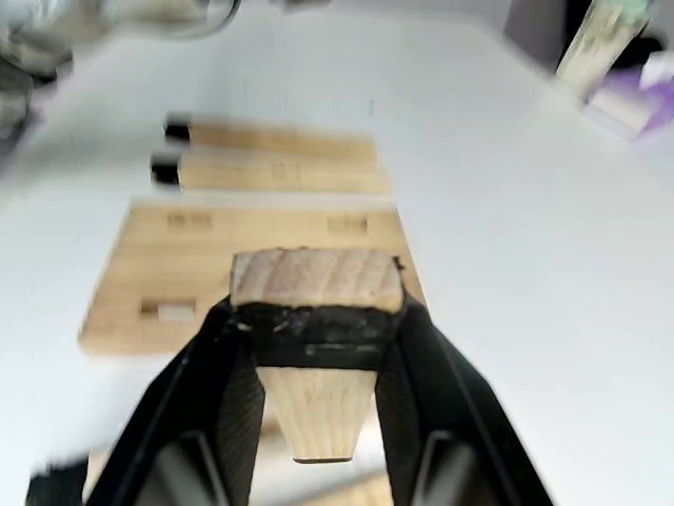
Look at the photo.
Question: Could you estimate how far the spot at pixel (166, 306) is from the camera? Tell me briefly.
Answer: The spot at pixel (166, 306) is at a depth of 22.4 cm.

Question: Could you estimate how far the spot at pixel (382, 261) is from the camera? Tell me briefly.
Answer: The spot at pixel (382, 261) is at a depth of 7.1 cm.

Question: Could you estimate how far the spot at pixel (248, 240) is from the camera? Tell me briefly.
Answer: The spot at pixel (248, 240) is at a depth of 26.6 cm.

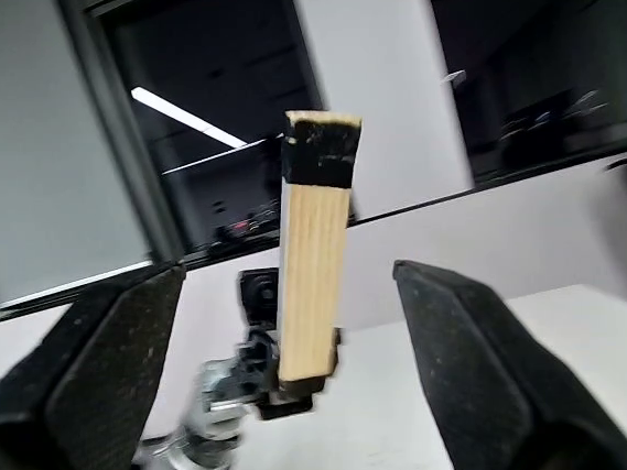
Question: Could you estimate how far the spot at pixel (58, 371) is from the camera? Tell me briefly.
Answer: The spot at pixel (58, 371) is at a depth of 5.2 cm.

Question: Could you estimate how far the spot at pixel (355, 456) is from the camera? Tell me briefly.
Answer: The spot at pixel (355, 456) is at a depth of 48.3 cm.

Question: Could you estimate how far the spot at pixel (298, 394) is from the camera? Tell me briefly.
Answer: The spot at pixel (298, 394) is at a depth of 17.2 cm.

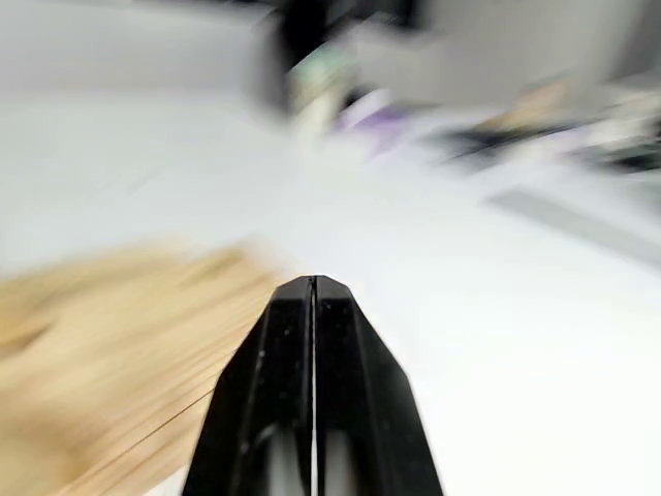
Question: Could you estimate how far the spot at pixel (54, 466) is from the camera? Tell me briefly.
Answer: The spot at pixel (54, 466) is at a depth of 14.7 cm.

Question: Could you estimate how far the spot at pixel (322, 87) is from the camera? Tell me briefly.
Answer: The spot at pixel (322, 87) is at a depth of 61.9 cm.

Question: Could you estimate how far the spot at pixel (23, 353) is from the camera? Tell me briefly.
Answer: The spot at pixel (23, 353) is at a depth of 19.3 cm.

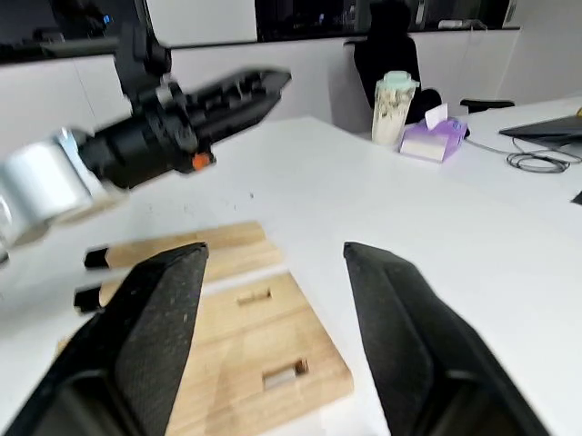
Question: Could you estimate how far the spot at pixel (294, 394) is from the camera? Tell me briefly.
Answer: The spot at pixel (294, 394) is at a depth of 21.5 cm.

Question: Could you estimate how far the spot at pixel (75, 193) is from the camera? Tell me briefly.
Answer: The spot at pixel (75, 193) is at a depth of 18.5 cm.

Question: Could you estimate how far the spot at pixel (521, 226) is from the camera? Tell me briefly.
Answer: The spot at pixel (521, 226) is at a depth of 41.0 cm.

